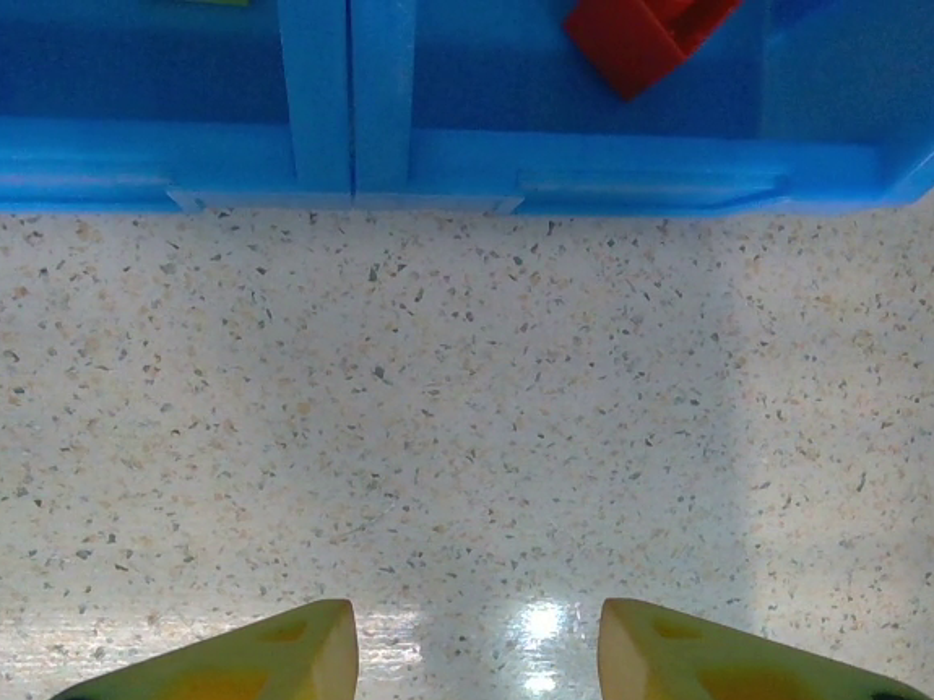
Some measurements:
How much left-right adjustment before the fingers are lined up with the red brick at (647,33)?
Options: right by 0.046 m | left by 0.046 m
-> right by 0.046 m
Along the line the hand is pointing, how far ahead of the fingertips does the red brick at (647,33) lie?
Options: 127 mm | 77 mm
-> 127 mm
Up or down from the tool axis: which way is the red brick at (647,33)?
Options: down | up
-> up
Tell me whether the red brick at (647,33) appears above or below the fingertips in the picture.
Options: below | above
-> above
